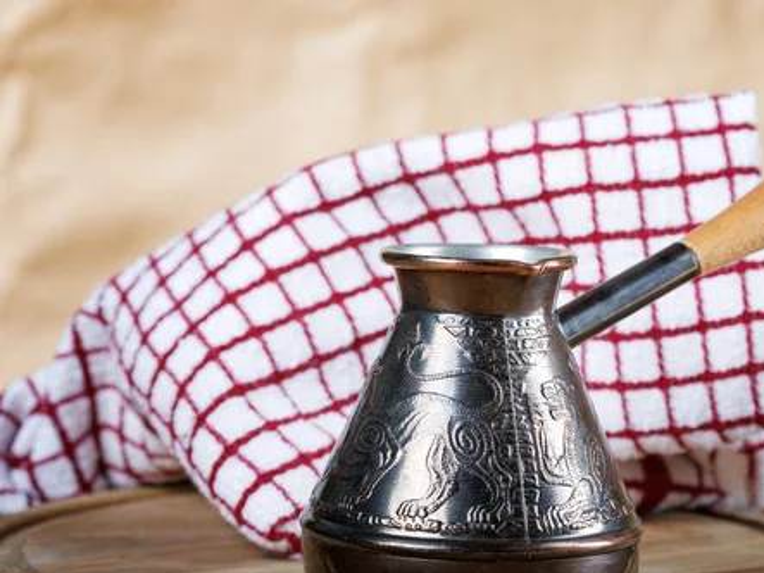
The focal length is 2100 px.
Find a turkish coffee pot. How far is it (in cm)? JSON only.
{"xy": [519, 420], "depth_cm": 57.0}
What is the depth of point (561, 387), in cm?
58.4
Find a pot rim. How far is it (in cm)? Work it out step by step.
Pixel: (480, 258)
Opposite edges: (382, 254), (576, 261)
Size in pixels = √((576 - 382)² + (261 - 254)²) = 194 px
Physical size ≈ 5.3 cm
Distance = focal length × physical size / size in pixels = 2100 × 5.3 / 194 = 57.4 cm
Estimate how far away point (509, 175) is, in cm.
75.5
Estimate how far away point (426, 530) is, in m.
0.554
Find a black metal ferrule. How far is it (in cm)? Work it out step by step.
Pixel: (626, 292)
Opposite edges: (563, 330), (694, 254)
Size in pixels = √((694 - 563)² + (330 - 254)²) = 151 px
Physical size ≈ 4.4 cm
Distance = focal length × physical size / size in pixels = 2100 × 4.4 / 151 = 61.2 cm
